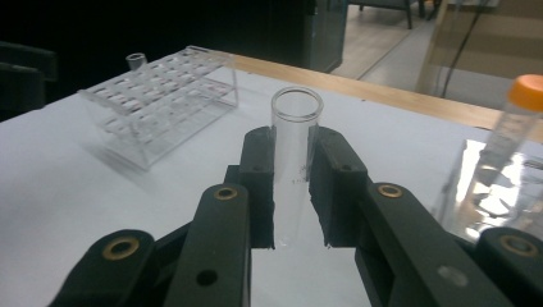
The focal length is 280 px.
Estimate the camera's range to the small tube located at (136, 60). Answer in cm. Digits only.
25.7
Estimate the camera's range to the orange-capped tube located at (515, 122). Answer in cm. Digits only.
15.2
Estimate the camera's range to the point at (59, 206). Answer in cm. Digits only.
25.7
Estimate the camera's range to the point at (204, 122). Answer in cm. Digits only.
35.7
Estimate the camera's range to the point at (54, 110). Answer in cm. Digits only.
40.3
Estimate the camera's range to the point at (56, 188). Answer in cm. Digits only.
27.6
